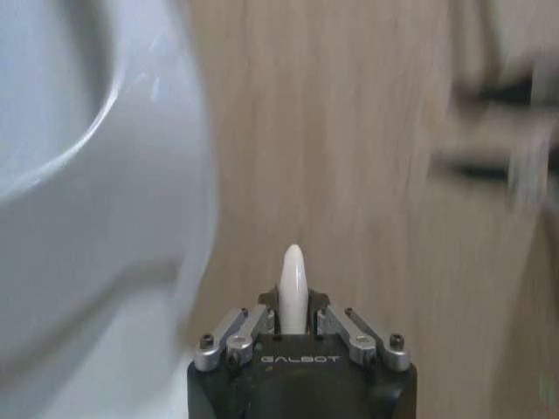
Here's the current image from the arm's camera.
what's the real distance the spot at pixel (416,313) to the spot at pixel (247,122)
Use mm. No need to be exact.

405 mm

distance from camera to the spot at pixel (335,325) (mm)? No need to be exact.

148 mm

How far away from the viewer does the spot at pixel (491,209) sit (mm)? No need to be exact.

391 mm

